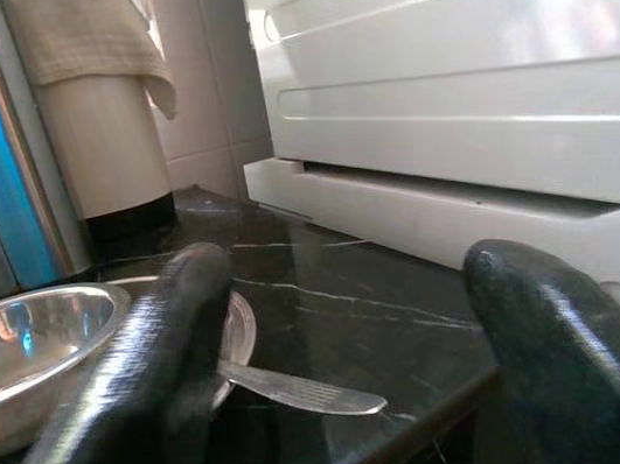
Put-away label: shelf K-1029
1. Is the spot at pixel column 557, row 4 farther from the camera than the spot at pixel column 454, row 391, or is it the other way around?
the spot at pixel column 557, row 4
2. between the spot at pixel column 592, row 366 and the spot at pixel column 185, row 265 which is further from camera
the spot at pixel column 185, row 265
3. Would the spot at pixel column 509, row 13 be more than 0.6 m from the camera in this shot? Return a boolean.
false
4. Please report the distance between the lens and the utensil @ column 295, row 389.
0.210 m
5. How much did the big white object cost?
Can't tell from the photo
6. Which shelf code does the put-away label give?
The label gives shelf K-1029.
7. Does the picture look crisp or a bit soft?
A bit soft and grainy
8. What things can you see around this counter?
Metal bowl, plate, utensil handle, cloth-topped cylinder, white appliance
